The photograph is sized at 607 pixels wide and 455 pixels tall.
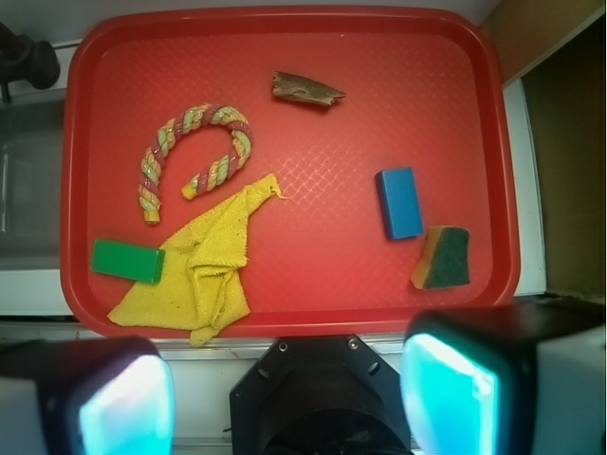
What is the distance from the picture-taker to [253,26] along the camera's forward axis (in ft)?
0.942

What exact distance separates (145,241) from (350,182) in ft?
0.620

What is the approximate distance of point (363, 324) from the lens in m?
0.259

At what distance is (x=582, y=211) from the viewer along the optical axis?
9.65 inches

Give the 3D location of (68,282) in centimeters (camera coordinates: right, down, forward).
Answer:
(-18.8, 4.4, 25.8)

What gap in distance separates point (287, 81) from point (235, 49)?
0.062m

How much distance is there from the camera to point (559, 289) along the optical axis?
0.273m

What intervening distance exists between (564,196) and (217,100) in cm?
32.9

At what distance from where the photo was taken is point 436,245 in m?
0.266

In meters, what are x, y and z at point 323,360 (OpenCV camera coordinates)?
(0.029, 0.105, 0.253)

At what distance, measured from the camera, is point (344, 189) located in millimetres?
279

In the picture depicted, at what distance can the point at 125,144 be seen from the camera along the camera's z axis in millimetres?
281

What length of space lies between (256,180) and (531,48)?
0.869ft

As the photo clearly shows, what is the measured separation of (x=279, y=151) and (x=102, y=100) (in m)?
0.176

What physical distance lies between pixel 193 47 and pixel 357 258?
250 mm

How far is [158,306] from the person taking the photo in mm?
257

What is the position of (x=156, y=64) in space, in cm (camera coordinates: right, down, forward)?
(-12.6, -15.9, 28.8)

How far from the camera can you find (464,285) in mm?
274
